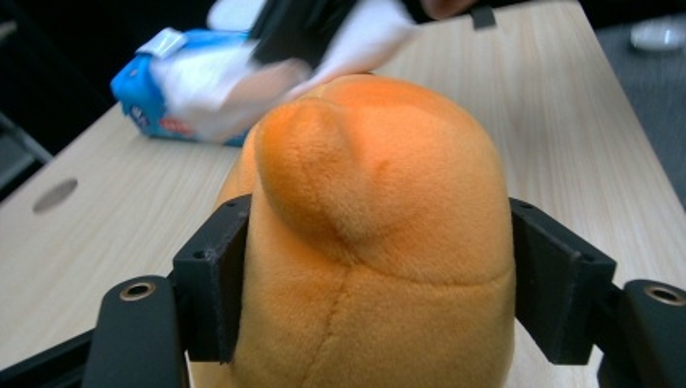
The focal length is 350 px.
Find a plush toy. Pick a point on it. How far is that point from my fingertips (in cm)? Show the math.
Where the fingertips would meet: at (374, 214), depth ≈ 11.2 cm
Plush toy: at (379, 286), depth ≈ 6.3 cm
Forward = object depth − fingertip depth = 6.3 − 11.2 = -4.9 cm
Right of the fingertips ≈ -0.4 cm
Down from the fingertips ≈ 1.0 cm
Total distance = √(forward² + right² + down²) = √((-4.9)² + (-0.4)² + 1.0²) = 5.0 cm
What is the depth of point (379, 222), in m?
0.06
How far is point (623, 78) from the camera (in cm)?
115.1
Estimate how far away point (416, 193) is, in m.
0.06
